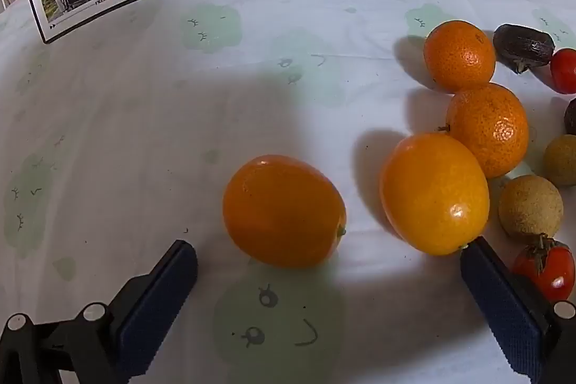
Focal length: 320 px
Q: What gripper opening do I need for the round orange citrus fruit @ x=283, y=210?
A: About 0.040 m.
Q: Which is at a greater distance from the camera, the pale green-patterned cloth or the round orange citrus fruit @ x=283, y=210?
A: The pale green-patterned cloth.
